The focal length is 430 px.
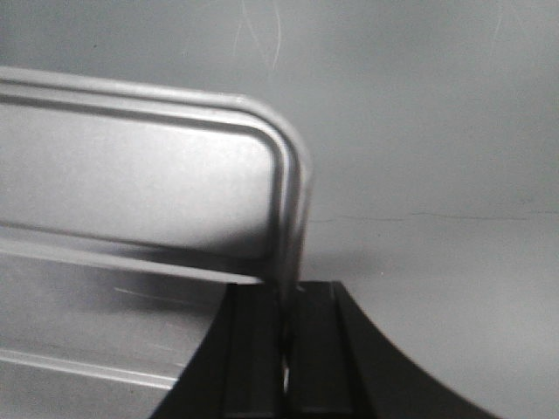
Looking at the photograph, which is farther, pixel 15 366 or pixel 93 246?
pixel 15 366

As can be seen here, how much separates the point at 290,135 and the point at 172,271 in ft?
0.172

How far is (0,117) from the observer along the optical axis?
121mm

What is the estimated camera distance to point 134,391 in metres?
0.173

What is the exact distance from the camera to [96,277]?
5.39 inches

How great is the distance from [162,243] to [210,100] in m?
0.044

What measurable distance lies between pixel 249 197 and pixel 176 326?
5.0 centimetres

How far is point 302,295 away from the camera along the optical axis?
10.7 cm

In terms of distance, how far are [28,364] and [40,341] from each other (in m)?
0.021

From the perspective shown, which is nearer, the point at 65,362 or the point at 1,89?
the point at 1,89

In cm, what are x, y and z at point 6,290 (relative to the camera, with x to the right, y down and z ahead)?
(-9.3, 3.3, 14.9)

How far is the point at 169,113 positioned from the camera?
0.115 m

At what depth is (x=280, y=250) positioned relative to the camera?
0.120m

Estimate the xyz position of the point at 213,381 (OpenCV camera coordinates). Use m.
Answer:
(-0.011, 0.033, 0.075)

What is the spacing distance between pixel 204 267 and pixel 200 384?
0.175 feet

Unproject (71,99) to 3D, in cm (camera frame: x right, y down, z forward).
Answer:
(-5.6, -2.6, 11.7)

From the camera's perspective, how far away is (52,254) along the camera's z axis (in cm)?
12.8

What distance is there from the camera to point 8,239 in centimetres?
13.0

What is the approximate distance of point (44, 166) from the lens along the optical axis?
0.123 metres

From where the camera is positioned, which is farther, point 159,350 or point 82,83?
point 159,350

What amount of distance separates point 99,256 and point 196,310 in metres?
0.034
